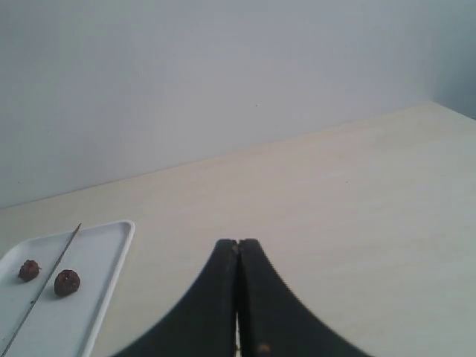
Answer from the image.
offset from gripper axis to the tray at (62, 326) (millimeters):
left 181 and down 225
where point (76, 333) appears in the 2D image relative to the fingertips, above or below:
below
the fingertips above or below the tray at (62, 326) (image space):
above
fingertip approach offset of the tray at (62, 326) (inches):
8.1
